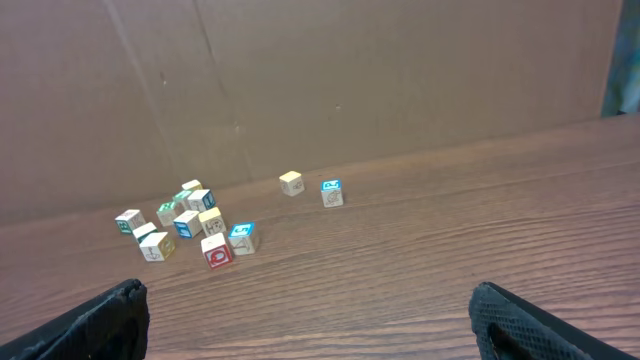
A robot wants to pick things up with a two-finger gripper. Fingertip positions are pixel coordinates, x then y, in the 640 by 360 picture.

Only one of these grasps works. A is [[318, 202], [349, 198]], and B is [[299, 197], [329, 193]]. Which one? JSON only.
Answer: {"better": "A", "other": "finger_hits_object"}

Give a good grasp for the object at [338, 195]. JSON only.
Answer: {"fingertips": [[319, 198], [349, 199]]}

